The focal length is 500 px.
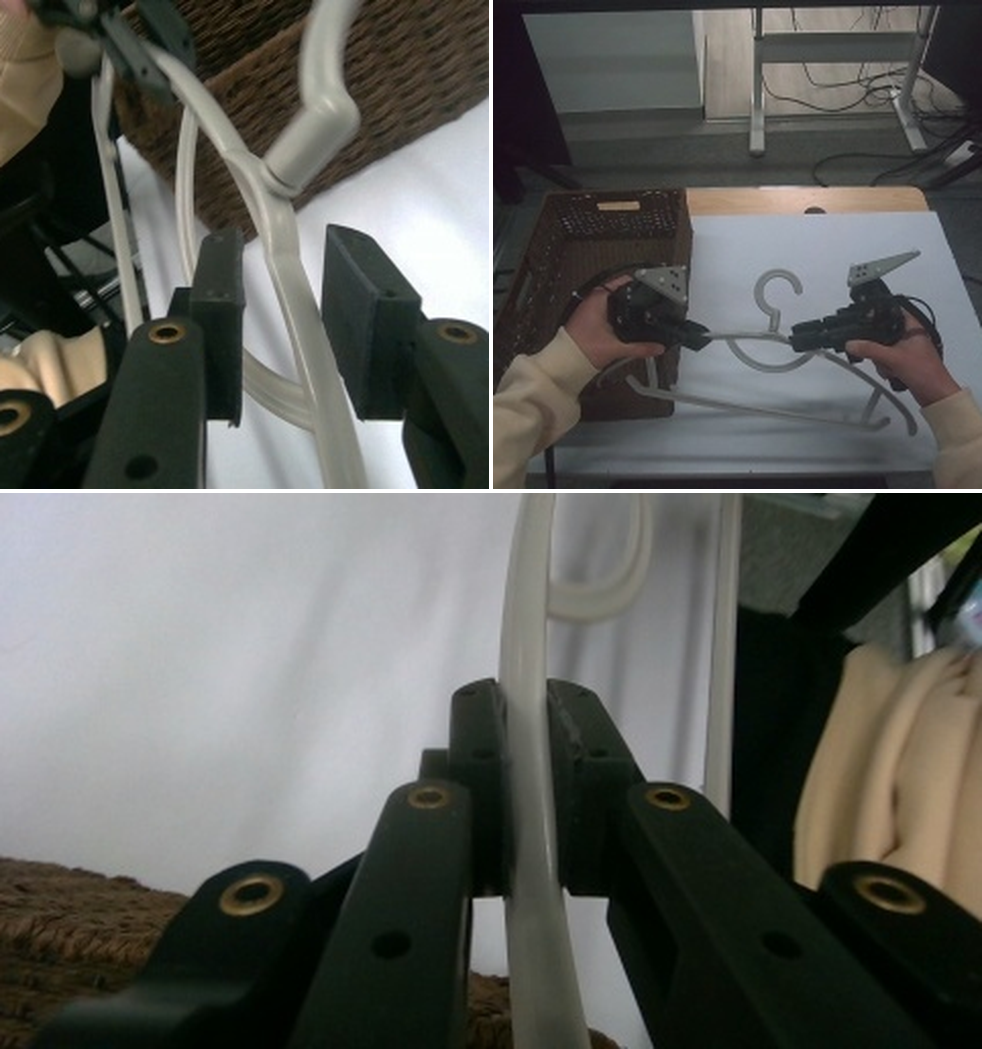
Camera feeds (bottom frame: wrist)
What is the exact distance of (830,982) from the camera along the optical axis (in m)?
0.05

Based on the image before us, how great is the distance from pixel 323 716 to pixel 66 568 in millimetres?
163

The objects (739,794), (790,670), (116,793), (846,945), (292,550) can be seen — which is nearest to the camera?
(846,945)

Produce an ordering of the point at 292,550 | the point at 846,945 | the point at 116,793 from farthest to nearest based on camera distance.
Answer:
the point at 292,550
the point at 116,793
the point at 846,945

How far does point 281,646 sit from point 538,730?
0.700ft

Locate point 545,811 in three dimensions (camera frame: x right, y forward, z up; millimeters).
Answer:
(11, 94, -8)

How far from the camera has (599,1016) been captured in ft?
0.77

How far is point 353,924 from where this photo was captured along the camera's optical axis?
5.6cm

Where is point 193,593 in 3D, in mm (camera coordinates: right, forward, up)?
(-161, 272, 96)

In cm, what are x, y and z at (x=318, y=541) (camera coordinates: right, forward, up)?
(-9.9, 29.1, 13.4)

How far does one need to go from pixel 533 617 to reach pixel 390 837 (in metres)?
0.07

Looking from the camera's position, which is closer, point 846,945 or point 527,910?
point 846,945

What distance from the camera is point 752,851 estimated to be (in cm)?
6.8

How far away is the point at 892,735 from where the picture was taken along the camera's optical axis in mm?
308

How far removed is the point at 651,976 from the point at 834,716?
34.1cm

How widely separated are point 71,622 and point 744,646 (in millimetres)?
410

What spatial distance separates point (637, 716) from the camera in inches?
11.19

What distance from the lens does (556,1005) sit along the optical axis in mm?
78

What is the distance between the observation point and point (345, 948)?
5.3 cm

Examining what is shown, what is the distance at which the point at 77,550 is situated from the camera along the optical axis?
0.890ft

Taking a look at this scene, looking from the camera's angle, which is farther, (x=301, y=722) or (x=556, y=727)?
(x=301, y=722)

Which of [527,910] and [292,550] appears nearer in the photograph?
[527,910]

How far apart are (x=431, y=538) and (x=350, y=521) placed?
1.92 inches
